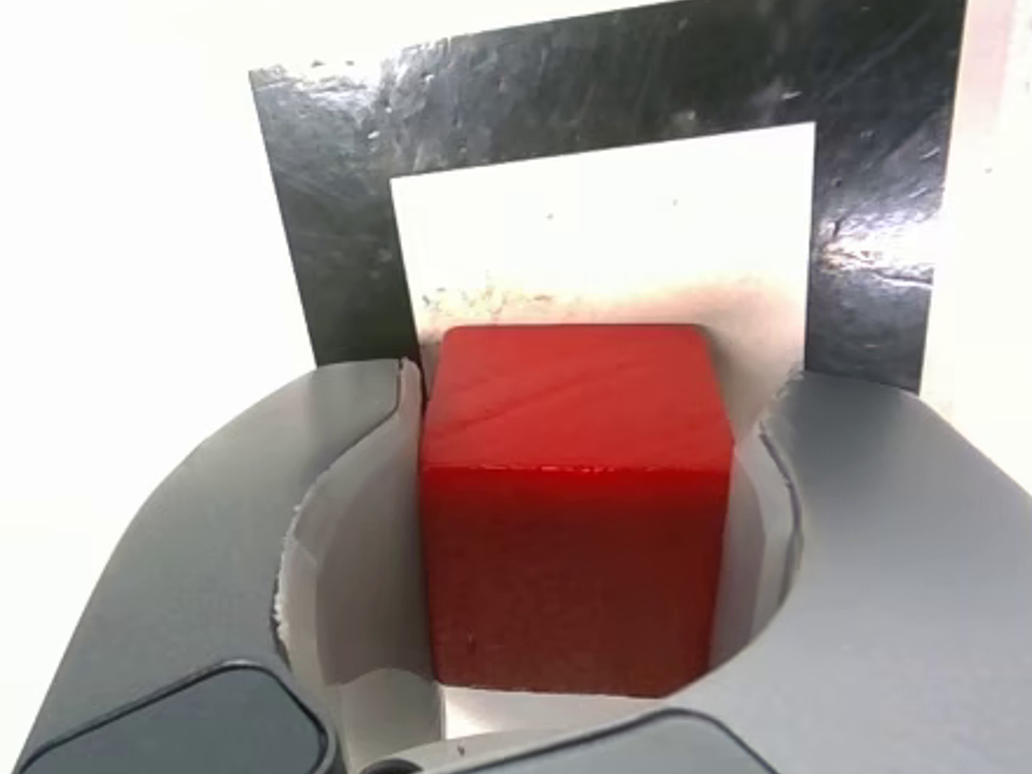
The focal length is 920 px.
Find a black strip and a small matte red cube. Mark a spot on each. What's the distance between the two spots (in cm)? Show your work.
Black strip: pixel (847, 52), depth ≈ 12.2 cm
Small matte red cube: pixel (578, 439), depth ≈ 11.5 cm
Difference in the image plane ≈ 6.5 cm
Depth difference = 12.2 - 11.5 = 0.7 cm
Straight-line distance = sqrt(difference in the image plane^2 + depth difference^2) = sqrt(6.5^2 + 0.7^2) = 6.5 cm
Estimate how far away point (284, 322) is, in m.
0.152
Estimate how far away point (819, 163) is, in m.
0.130
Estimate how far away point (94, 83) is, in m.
0.135
